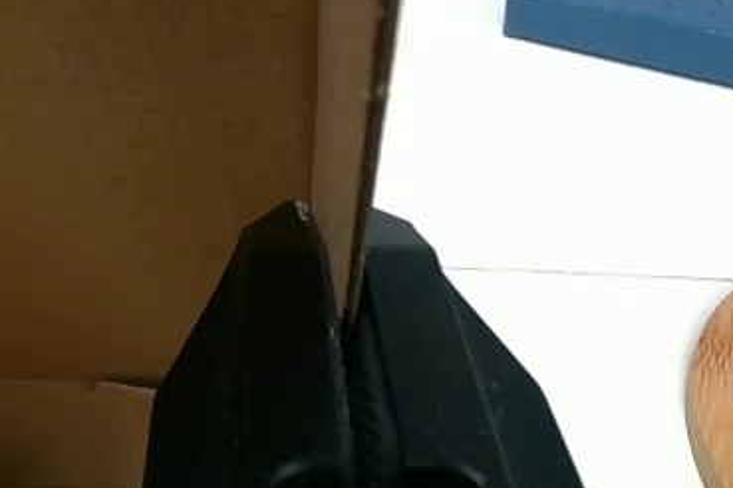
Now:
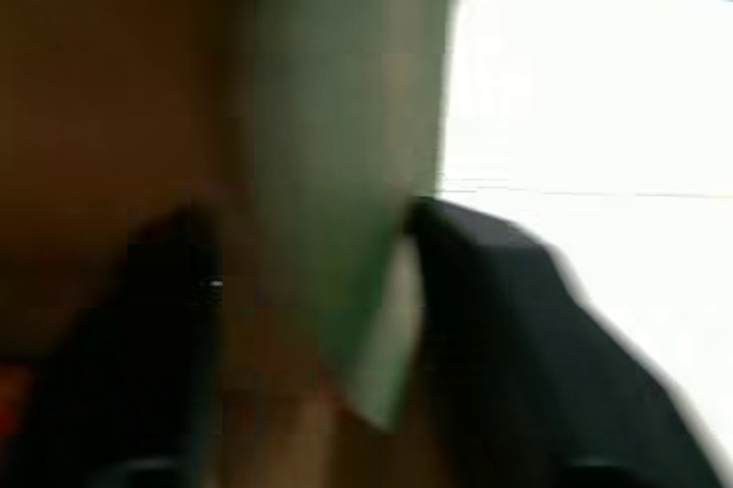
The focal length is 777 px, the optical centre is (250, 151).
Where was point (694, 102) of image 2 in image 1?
[586, 172]
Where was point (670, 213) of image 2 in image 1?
[560, 291]
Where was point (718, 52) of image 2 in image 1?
[609, 119]
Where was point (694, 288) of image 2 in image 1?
[580, 374]
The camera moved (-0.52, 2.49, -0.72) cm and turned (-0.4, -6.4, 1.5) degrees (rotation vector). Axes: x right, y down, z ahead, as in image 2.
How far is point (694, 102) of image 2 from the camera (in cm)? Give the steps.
Match in image 1: (586, 172)
Lens distortion: too large to triangulate
Depth ≈ 34.5 cm
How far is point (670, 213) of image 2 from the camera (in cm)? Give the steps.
Match in image 1: (560, 291)
Lens distortion: small
Corrected for the turn = (560, 291) rotated by (0.4, 6.4, -1.5) degrees = (669, 283)
Disparity in y = 283 − 213 = 70 px
Pixels from centre = 283 − 151 = 132 px
Depth = (focal length × move down − pixels from centre × move ahead) / disparity = (777 × 2.49 − 132 × (-0.72)) / 70 = (1934.73 − (-95.04)) / 70 = 2029.77 / 70 = 29.0 cm
